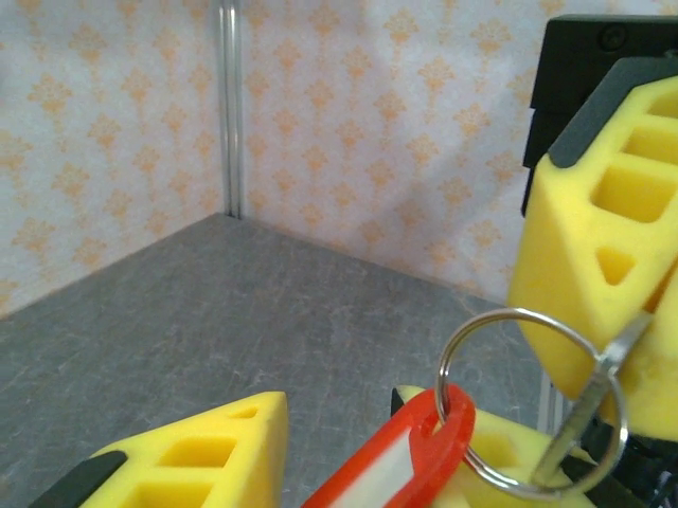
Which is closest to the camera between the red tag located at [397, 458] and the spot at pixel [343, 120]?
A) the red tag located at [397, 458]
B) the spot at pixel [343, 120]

A

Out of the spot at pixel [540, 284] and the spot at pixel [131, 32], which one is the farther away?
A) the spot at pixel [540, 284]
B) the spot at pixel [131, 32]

B

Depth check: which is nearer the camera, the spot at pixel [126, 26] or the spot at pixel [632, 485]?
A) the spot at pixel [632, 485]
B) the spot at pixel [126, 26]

A

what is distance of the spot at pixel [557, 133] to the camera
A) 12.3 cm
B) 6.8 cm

A

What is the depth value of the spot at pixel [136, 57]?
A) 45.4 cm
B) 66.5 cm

B

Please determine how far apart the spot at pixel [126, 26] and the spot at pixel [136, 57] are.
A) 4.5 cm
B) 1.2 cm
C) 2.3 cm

A

